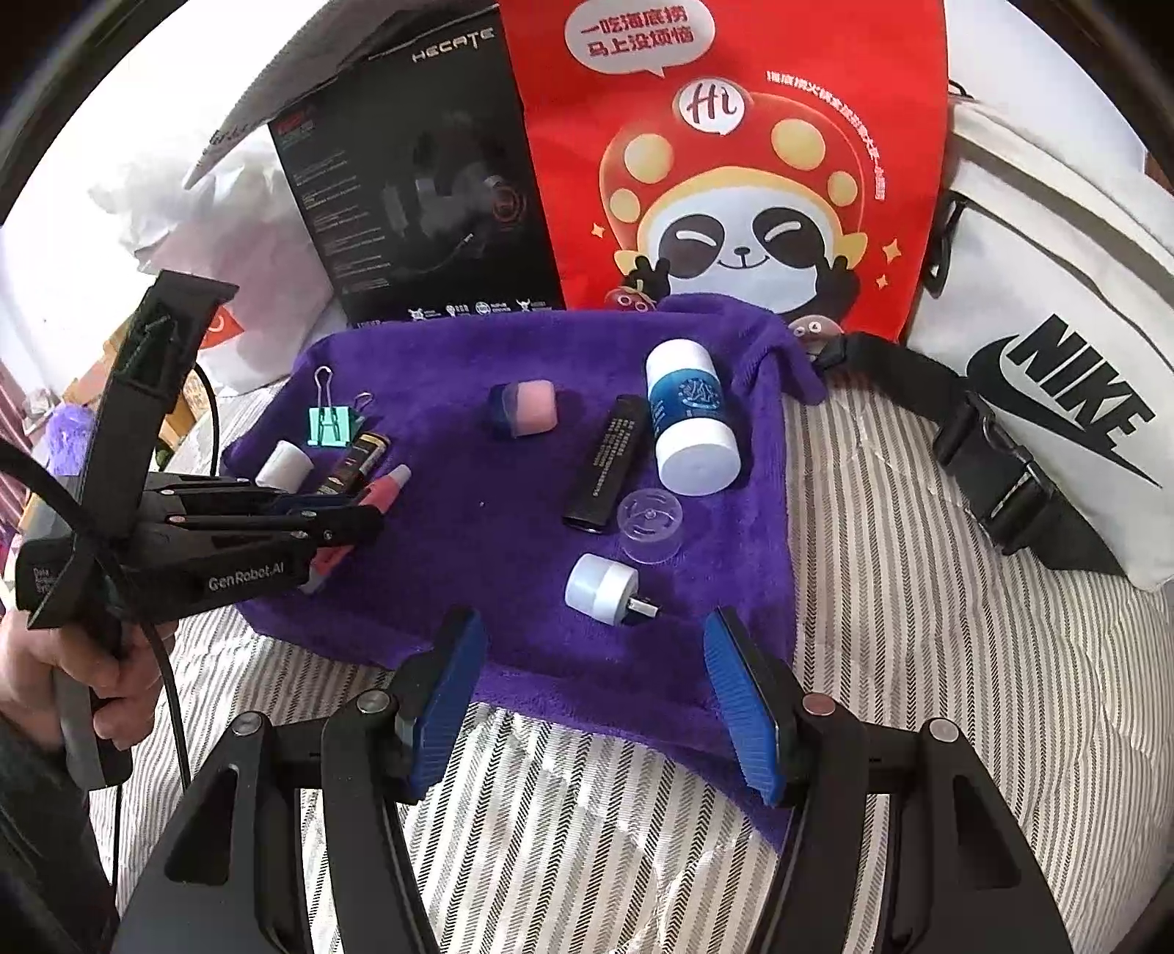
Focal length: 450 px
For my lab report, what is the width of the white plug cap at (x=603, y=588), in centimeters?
2.3 cm
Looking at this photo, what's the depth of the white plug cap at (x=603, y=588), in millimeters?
157 mm
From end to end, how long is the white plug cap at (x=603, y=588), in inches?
1.3 in
